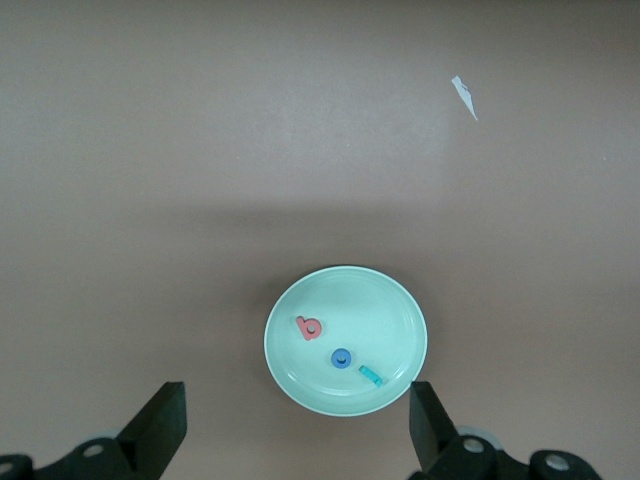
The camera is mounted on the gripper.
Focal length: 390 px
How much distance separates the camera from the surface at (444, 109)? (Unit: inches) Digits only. 17.3
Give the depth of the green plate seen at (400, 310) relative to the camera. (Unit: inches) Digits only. 18.8
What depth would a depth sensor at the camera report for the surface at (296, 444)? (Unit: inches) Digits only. 20.7
